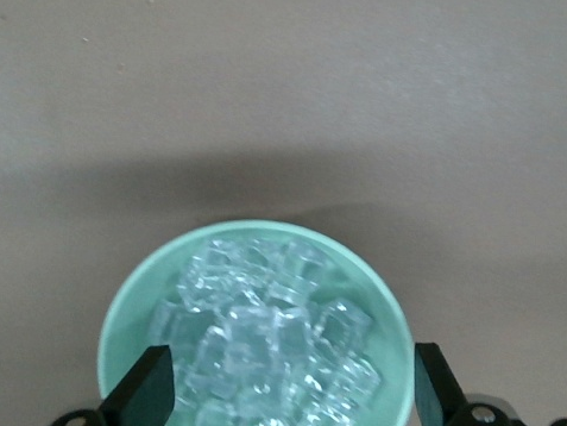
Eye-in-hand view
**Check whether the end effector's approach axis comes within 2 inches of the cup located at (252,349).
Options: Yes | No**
Yes

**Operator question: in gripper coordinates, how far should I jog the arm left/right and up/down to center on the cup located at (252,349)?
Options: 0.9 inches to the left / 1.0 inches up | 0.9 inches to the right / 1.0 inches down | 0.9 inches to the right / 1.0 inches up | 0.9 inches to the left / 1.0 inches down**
0.9 inches to the left / 1.0 inches down

